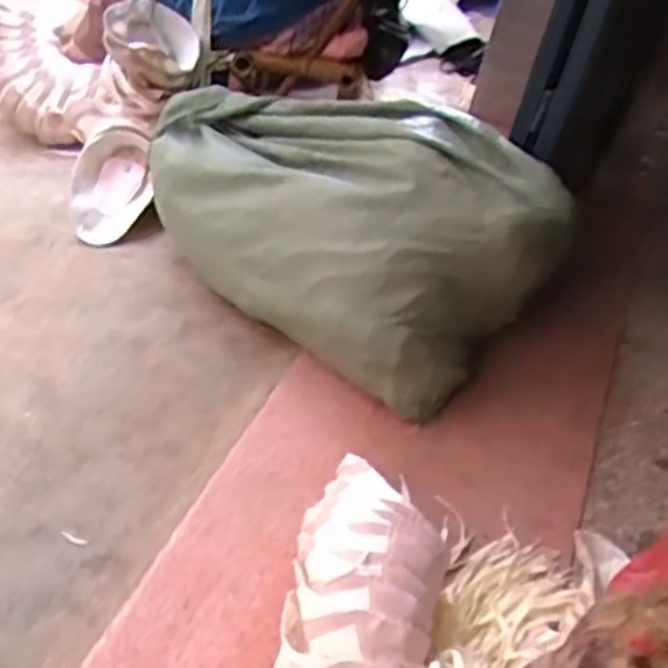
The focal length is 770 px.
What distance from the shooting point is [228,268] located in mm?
1311

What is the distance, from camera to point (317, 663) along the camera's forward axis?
0.797 m

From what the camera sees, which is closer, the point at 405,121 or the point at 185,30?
the point at 405,121

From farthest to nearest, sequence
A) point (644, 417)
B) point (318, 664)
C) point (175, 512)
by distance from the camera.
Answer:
1. point (644, 417)
2. point (175, 512)
3. point (318, 664)

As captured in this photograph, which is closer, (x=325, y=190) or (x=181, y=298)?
(x=325, y=190)

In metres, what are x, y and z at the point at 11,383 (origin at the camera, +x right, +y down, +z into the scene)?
(-0.524, 0.080, 1.254)

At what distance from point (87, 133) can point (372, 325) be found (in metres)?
0.889

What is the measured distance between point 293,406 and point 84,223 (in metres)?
0.675

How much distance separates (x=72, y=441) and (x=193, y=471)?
0.641ft

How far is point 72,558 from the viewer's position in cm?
100.7

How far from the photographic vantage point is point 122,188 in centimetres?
160.6

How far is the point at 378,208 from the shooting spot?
119.7cm

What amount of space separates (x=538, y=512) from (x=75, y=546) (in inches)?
26.38

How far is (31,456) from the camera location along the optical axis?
1136mm

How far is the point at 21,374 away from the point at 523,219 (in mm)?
840

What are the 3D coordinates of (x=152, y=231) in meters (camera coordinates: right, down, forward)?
(-0.367, -0.208, 1.561)

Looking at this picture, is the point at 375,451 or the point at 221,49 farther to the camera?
the point at 221,49

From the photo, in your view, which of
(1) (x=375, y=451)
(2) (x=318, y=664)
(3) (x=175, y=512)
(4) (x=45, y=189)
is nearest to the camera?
(2) (x=318, y=664)

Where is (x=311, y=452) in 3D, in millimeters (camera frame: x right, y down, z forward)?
(-34, 178, 1160)

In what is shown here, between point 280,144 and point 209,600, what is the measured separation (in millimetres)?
773

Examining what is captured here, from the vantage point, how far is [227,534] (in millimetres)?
1037

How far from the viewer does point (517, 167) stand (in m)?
1.290

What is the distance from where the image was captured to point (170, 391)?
4.164 ft
